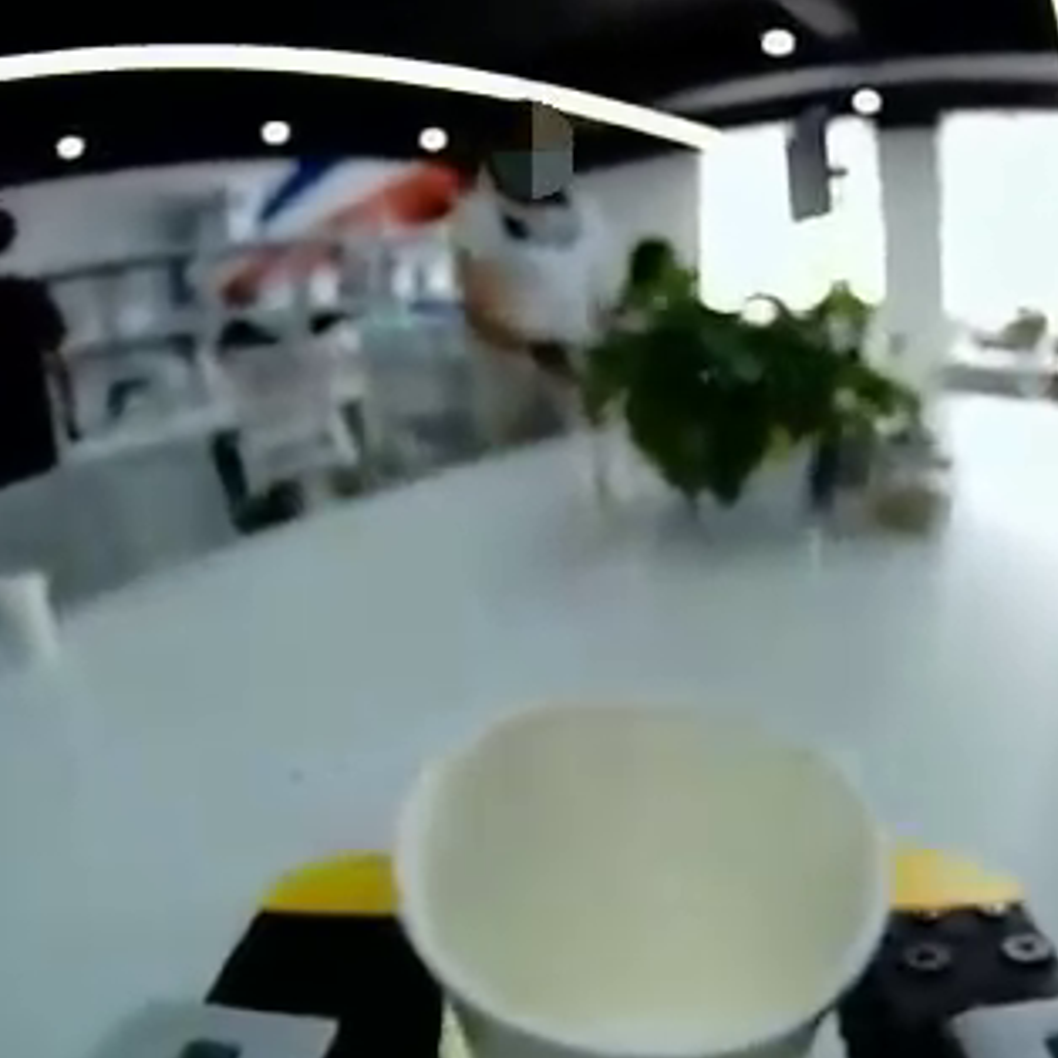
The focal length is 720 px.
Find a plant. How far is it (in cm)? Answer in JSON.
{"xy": [716, 389], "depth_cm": 73.0}
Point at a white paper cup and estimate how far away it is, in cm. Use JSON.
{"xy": [638, 887], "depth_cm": 10.4}
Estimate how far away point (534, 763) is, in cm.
11.0
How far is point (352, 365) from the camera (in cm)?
281.4
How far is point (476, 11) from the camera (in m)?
3.236
